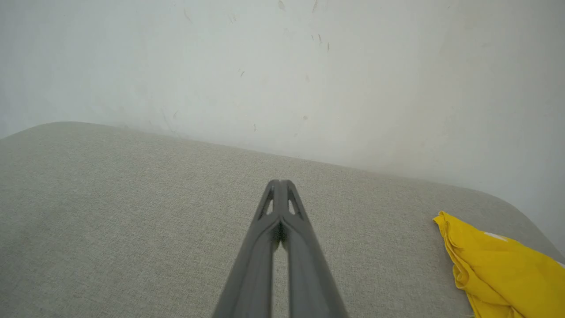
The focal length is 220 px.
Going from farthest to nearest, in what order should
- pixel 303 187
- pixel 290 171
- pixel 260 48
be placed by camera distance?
pixel 260 48
pixel 290 171
pixel 303 187

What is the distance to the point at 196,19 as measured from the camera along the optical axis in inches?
17.51

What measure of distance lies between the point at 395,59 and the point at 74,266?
55.2 cm

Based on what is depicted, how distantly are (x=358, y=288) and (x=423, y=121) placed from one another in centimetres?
38.7

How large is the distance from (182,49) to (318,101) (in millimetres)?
328

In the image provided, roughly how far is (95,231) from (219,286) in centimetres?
16.3

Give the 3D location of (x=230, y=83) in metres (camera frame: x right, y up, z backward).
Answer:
(-0.118, 0.175, -0.506)

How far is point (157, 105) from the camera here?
0.590 metres

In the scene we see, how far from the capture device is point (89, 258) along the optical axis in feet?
0.715

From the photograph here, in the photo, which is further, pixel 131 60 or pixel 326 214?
pixel 131 60

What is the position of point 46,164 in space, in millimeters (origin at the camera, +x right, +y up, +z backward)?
(-389, -9, -344)

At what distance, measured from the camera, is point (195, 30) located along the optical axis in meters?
0.458

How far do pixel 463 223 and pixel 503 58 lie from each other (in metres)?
0.312

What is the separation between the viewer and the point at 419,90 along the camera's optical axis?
0.424m

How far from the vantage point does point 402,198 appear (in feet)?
1.171

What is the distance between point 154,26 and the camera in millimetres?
473

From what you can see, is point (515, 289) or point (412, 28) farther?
point (412, 28)

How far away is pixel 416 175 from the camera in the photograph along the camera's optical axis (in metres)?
0.527

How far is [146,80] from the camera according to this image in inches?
21.82

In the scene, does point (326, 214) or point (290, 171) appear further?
point (290, 171)

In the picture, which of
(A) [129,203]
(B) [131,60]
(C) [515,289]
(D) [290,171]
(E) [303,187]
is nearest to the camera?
(C) [515,289]

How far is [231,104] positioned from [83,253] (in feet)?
1.318

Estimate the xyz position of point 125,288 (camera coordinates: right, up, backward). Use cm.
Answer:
(-14.6, -12.2, -19.9)
